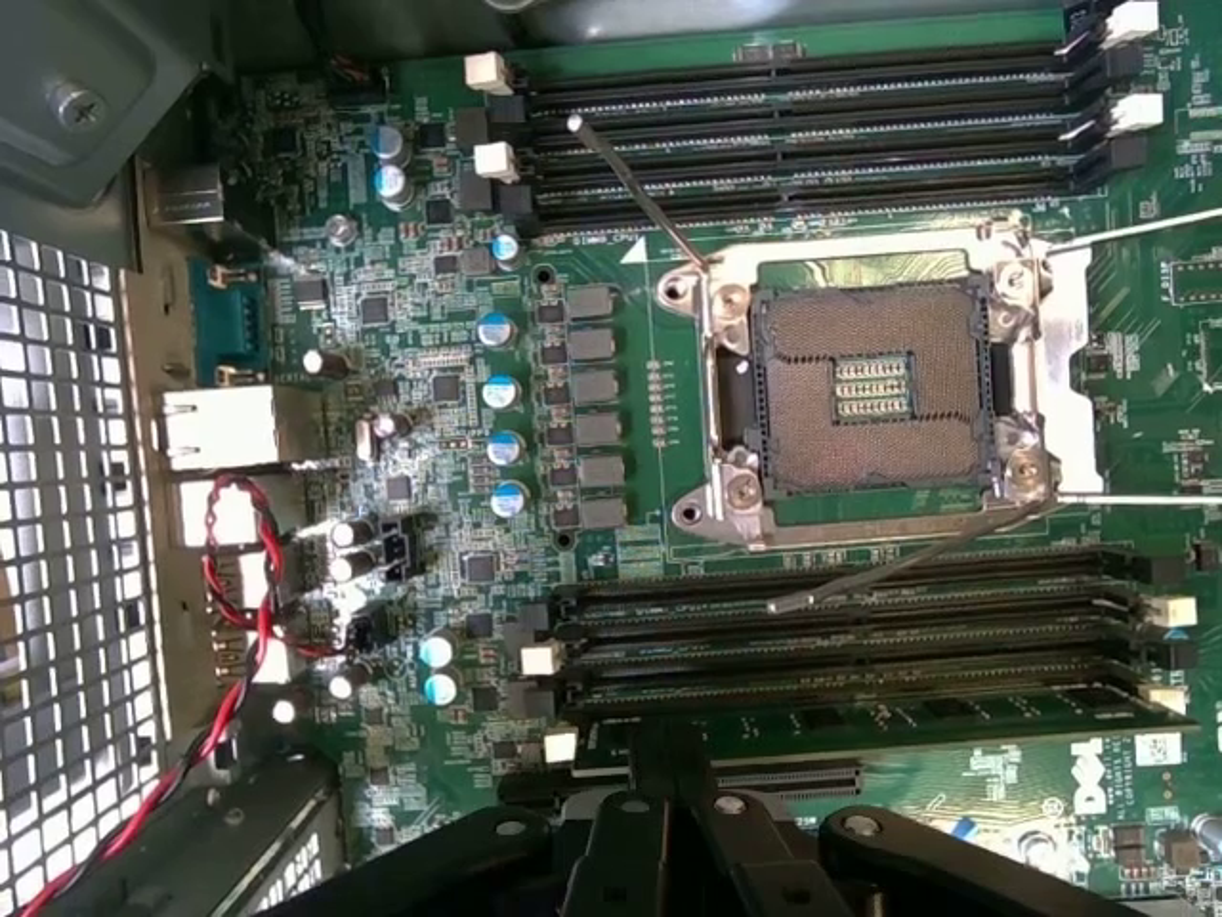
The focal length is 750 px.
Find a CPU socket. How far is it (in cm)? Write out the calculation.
Position in the image: (902, 358)
Edge pixels: (704, 397), (1067, 370)
Apparent span = √((1067 - 704)² + (397 - 370)²) = 364 px
Physical span ≈ 8.6 cm
Depth = focal length · physical span / apparent span = 750 · 8.6 / 364 = 17.7 cm
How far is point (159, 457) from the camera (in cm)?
15.9
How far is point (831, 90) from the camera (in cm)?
18.5
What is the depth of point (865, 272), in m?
0.187
